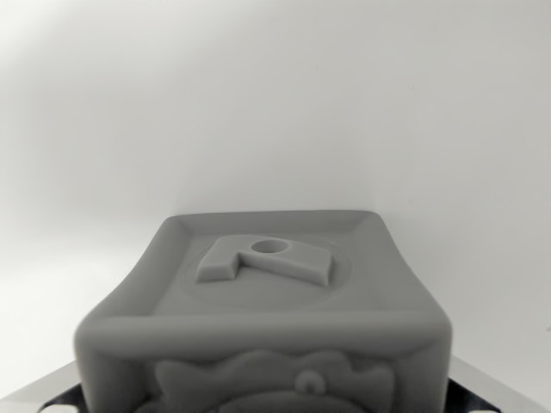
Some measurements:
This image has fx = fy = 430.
Work out how far pixel (475,109) is from the camera's viewpoint. [millimeters]
About 105 mm.
Depth of pixel (188,100) from the viewer (millimeters)?
About 105 mm.
What is the distance between the camera and pixel (28,196) (millimeters)?
About 112 mm.
